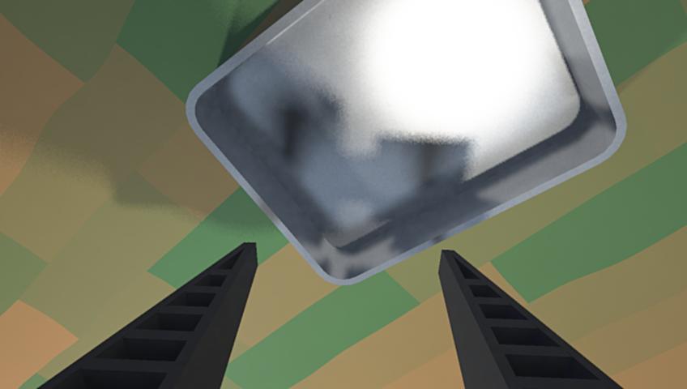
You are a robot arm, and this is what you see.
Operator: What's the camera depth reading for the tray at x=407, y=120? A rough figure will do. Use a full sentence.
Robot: The z-distance from the camera to the tray at x=407, y=120 is 0.14 meters.
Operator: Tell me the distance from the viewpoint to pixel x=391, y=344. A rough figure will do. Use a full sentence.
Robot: The estimated depth of pixel x=391, y=344 from the camera is 0.20 meters.
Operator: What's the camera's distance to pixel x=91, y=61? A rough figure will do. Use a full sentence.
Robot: Relative to the camera, pixel x=91, y=61 sits at a depth of 0.14 meters.
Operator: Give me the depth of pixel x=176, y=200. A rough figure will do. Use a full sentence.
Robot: From the viewpoint of this photo, pixel x=176, y=200 is 0.16 meters away.
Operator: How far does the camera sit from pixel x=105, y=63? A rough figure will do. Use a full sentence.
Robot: The estimated depth of pixel x=105, y=63 from the camera is 0.14 meters.
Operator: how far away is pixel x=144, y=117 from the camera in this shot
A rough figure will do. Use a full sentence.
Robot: The depth of pixel x=144, y=117 is 0.15 meters.
